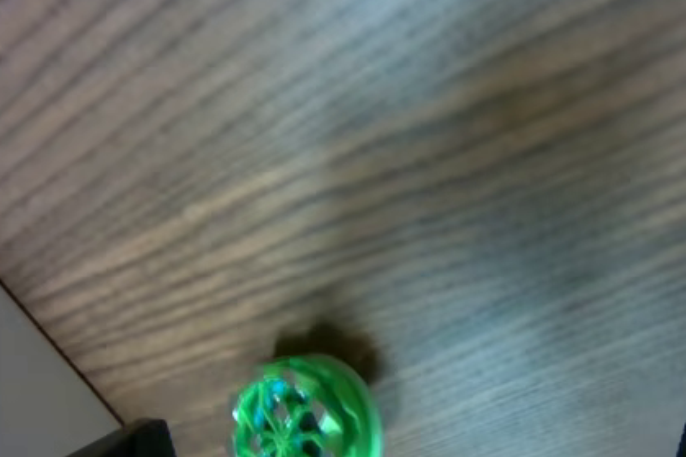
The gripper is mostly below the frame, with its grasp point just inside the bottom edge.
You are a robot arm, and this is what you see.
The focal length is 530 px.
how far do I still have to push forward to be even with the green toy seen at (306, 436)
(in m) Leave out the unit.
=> 0.058
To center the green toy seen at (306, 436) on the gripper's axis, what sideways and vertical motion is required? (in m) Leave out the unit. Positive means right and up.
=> (-0.035, -0.052)
